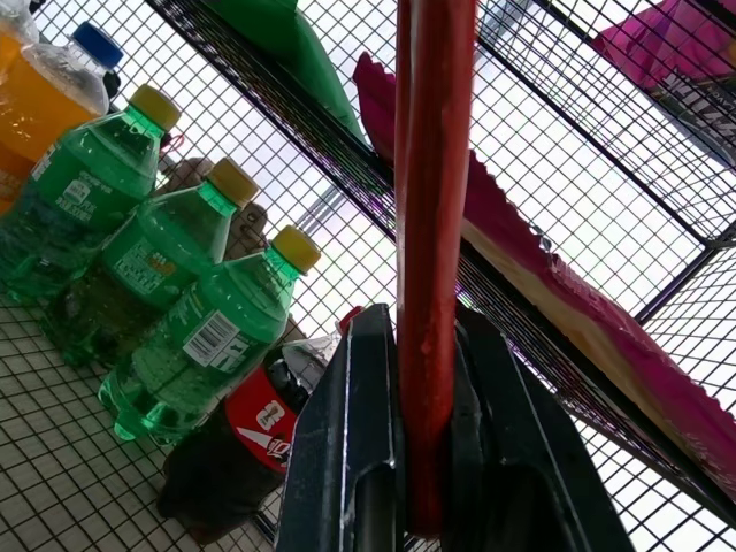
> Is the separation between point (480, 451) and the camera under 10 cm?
Yes
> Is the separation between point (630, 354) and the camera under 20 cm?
Yes
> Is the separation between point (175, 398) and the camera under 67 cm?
Yes
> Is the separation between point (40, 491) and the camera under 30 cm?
Yes
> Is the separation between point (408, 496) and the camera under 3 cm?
No
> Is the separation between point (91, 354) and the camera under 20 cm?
No
